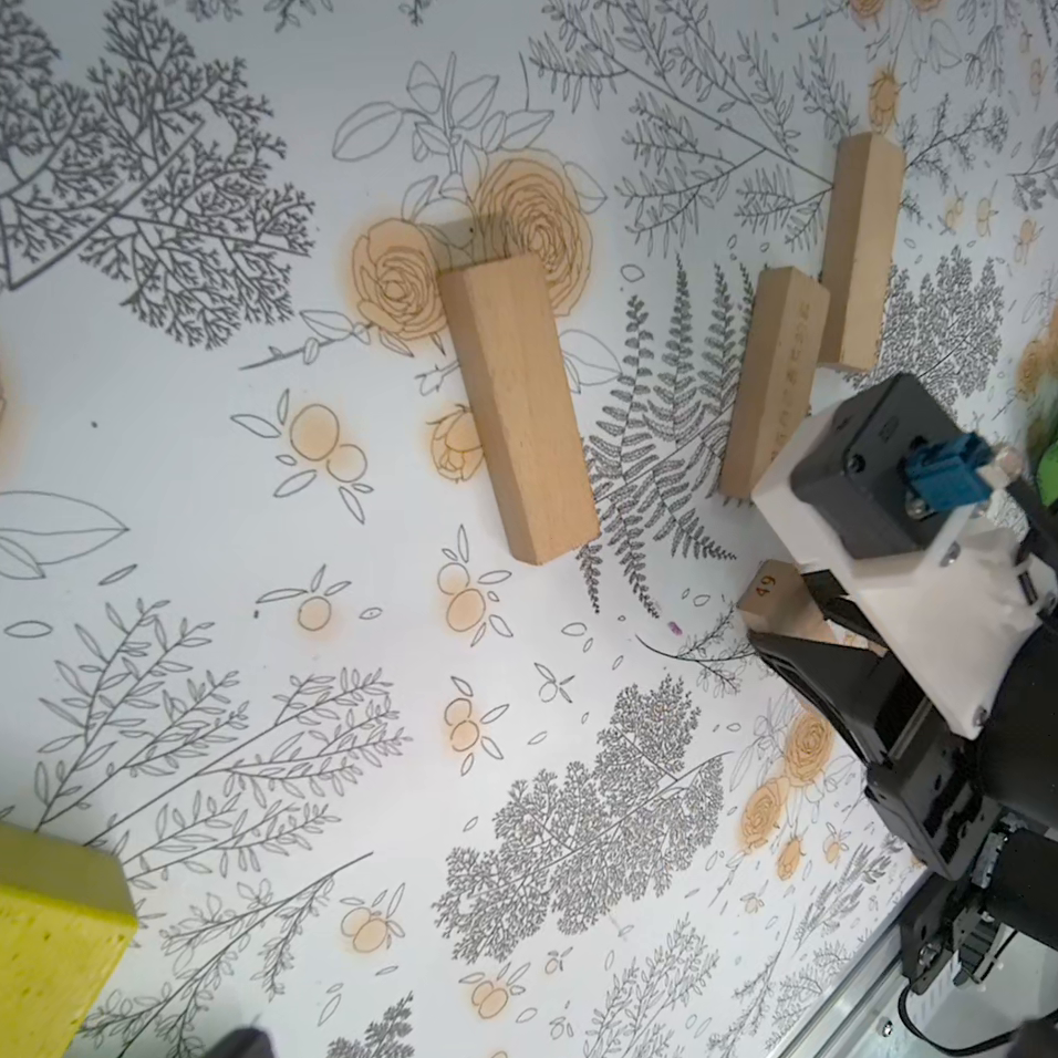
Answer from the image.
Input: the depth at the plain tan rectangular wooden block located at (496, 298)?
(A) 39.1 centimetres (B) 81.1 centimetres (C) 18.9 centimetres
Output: (C)
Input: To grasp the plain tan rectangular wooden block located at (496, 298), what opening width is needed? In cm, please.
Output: 2.7 centimetres.
